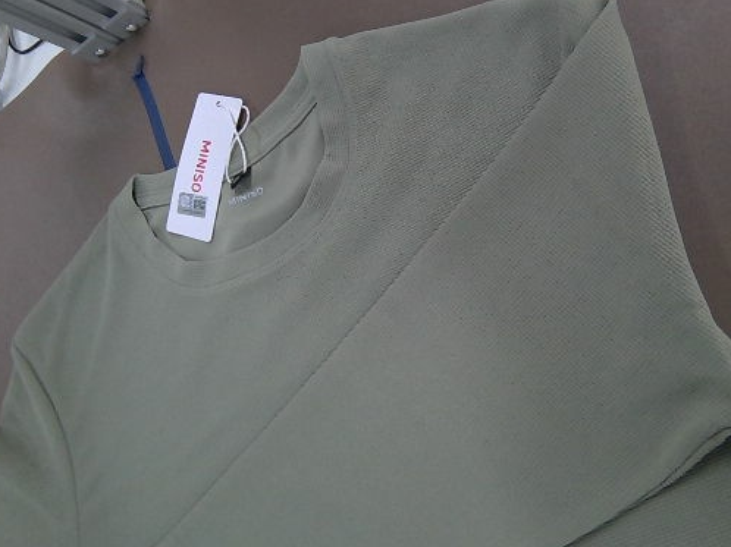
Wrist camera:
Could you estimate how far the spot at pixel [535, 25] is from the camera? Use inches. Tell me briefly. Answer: Looking through the camera, the spot at pixel [535, 25] is about 14.6 inches away.
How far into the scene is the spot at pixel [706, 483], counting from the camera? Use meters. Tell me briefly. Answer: Looking through the camera, the spot at pixel [706, 483] is about 0.315 meters away.
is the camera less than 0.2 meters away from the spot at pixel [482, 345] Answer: no
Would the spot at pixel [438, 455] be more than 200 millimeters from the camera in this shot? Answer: yes
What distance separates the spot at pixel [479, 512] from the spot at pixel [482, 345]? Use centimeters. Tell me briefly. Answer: The spot at pixel [479, 512] and the spot at pixel [482, 345] are 9.1 centimeters apart.
